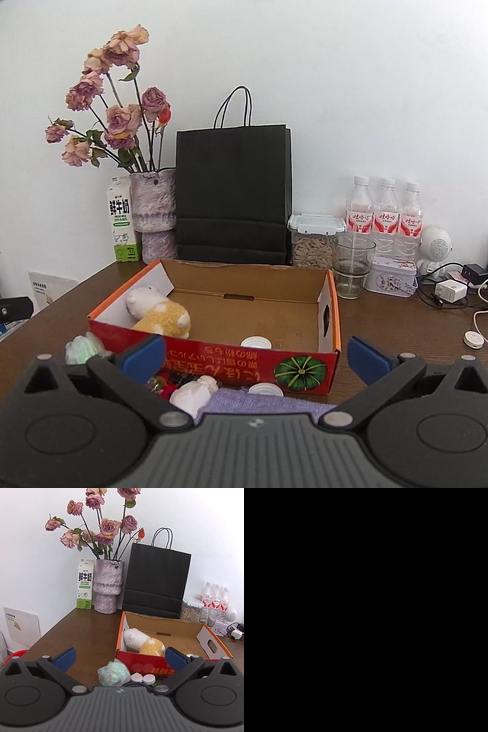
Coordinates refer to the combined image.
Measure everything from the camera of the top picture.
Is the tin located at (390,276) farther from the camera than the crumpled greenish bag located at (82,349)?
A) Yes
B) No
A) Yes
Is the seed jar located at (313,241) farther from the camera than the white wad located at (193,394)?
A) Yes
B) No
A) Yes
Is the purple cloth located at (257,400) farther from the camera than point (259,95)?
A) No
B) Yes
A) No
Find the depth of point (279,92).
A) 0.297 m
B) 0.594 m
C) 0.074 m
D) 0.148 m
B) 0.594 m
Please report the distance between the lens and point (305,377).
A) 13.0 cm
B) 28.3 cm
B) 28.3 cm
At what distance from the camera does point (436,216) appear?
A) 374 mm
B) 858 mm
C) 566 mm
C) 566 mm
